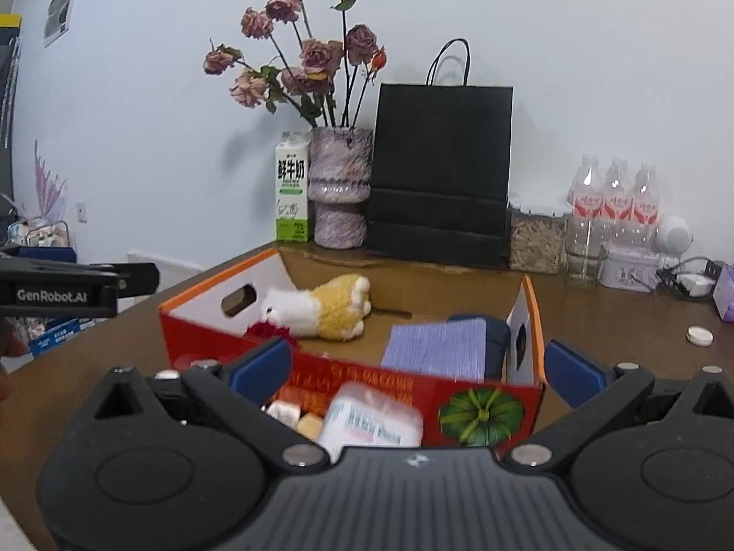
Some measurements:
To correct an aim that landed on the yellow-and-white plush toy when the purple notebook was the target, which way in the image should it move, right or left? right
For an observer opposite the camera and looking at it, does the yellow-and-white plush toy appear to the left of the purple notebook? no
